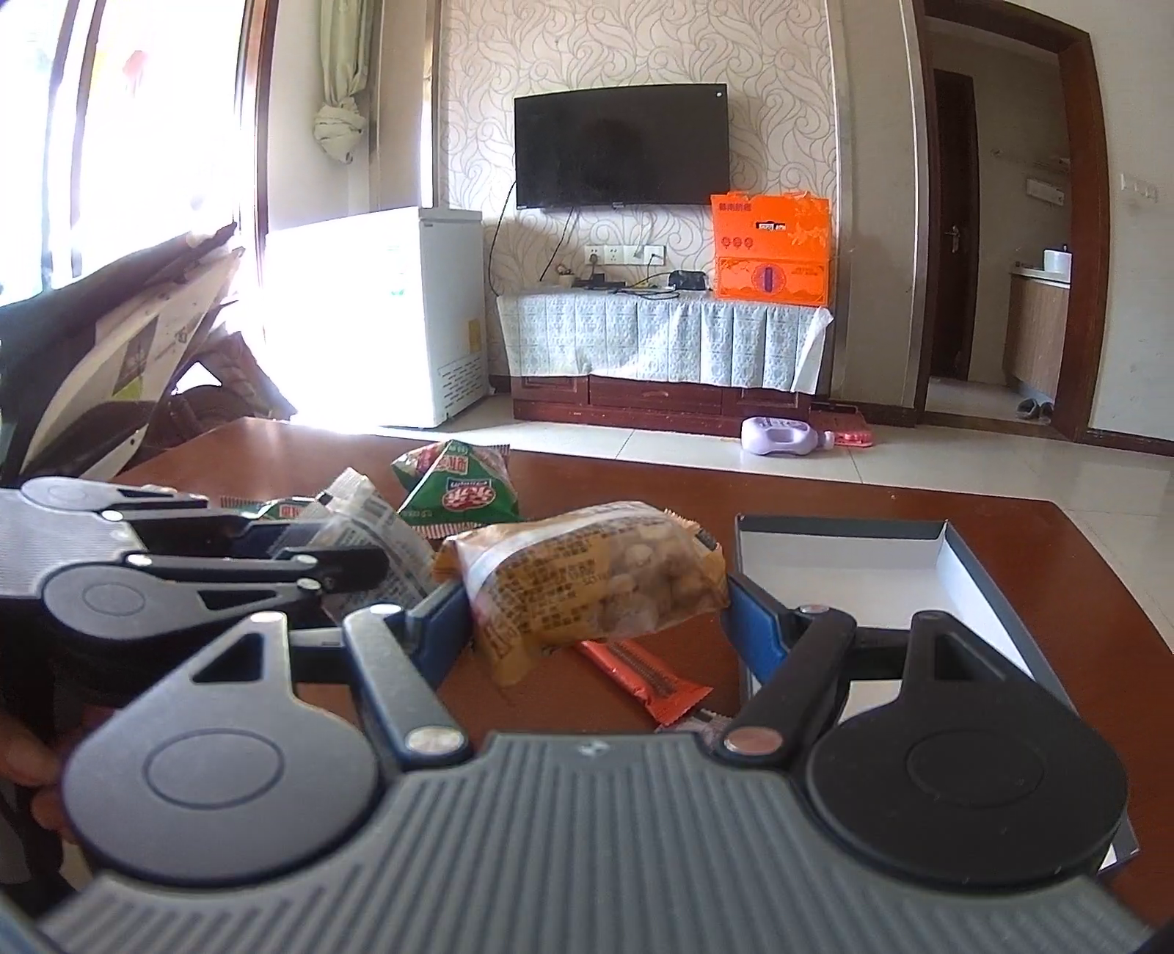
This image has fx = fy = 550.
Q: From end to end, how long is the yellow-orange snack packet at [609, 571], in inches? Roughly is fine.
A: 2 inches.
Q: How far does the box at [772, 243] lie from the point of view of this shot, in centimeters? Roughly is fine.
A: I'd estimate 168 centimeters.
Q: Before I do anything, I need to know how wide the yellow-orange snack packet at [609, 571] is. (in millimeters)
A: It measures about 29 millimeters.
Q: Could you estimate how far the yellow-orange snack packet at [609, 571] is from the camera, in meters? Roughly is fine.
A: About 0.11 meters.
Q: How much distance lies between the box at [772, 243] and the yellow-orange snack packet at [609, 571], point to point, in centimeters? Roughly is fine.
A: Somewhere around 182 centimeters.
